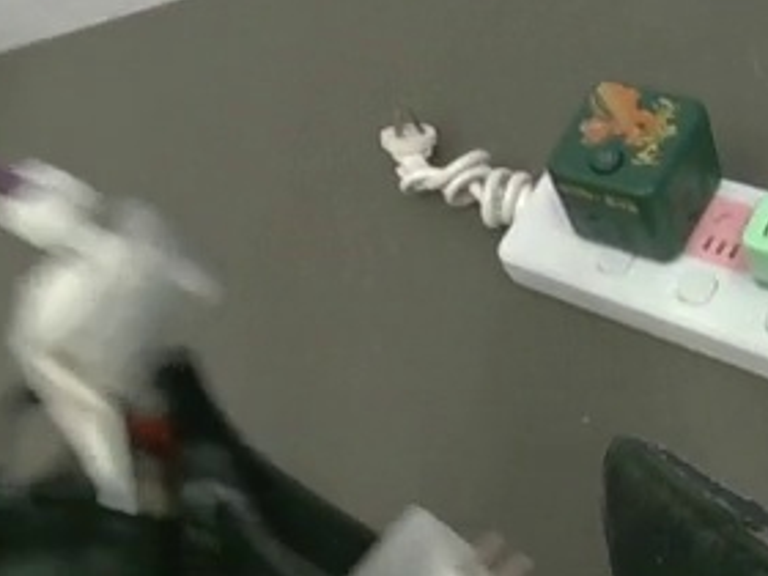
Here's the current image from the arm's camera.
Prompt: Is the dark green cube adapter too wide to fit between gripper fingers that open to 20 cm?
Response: No

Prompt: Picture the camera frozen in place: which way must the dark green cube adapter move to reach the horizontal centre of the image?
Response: Left

